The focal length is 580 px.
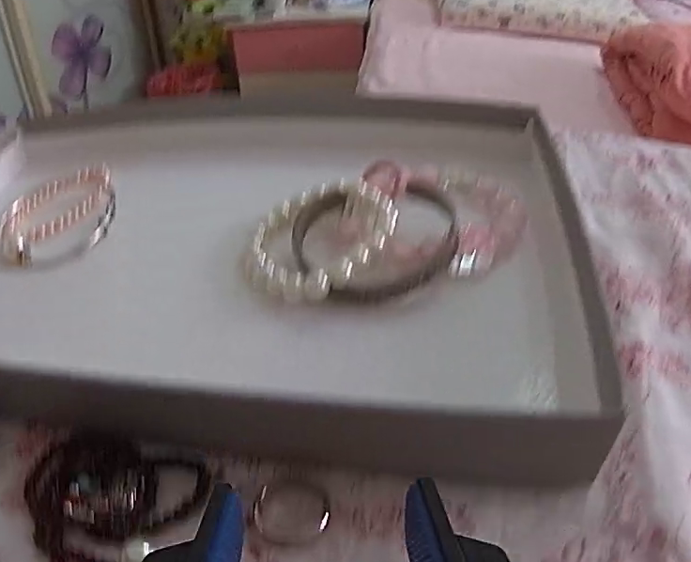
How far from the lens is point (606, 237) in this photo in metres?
0.252

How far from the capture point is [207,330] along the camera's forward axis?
0.212 metres

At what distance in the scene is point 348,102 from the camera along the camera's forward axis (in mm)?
307

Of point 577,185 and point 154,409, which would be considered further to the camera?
point 577,185

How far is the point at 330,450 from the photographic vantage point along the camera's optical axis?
0.154 meters

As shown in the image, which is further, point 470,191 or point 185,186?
point 185,186

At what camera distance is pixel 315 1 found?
1.813 m

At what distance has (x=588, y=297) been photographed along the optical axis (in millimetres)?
183

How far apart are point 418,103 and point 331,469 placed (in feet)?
0.684

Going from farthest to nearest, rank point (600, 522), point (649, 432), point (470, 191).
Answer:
point (470, 191), point (649, 432), point (600, 522)

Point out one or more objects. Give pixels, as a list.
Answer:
- dark red bead strand (109,494)
- silver ring (290,512)

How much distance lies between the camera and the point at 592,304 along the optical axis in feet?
0.577

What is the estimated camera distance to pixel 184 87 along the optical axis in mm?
1850

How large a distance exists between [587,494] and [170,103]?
0.965 ft

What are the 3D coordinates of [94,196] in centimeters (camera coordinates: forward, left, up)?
(29.2, 13.5, 4.8)

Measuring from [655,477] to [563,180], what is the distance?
128 mm

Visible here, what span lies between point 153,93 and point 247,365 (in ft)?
6.259

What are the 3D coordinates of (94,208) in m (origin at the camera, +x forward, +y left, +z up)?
(0.288, 0.133, 0.042)
